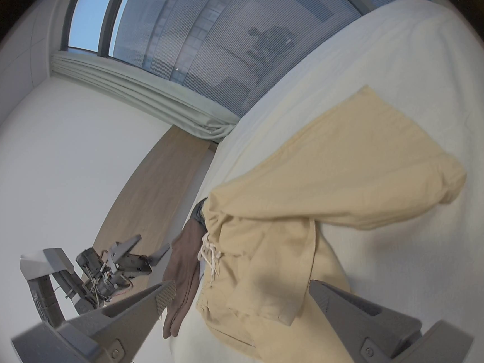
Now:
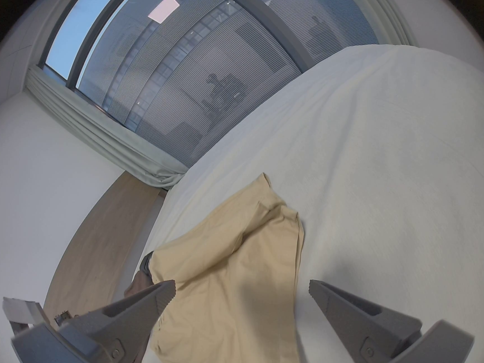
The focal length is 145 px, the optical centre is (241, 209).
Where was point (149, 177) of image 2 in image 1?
[199, 129]
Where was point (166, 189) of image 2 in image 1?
[216, 142]
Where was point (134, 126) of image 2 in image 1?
[180, 80]
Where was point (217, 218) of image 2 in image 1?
[300, 142]
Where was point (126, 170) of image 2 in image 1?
[173, 124]
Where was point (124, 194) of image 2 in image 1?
[173, 147]
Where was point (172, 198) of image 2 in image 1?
[225, 147]
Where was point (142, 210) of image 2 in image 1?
[192, 163]
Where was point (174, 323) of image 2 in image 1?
[236, 279]
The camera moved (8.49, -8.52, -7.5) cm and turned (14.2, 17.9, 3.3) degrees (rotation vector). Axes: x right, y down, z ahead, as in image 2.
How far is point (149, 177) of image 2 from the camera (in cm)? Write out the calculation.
In image 1: (199, 129)
Lens distortion: too large to triangulate
Depth by eye ≈ 112.2 cm
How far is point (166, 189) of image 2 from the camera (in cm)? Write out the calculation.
In image 1: (216, 142)
Lens distortion: too large to triangulate
Depth by eye ≈ 130.7 cm
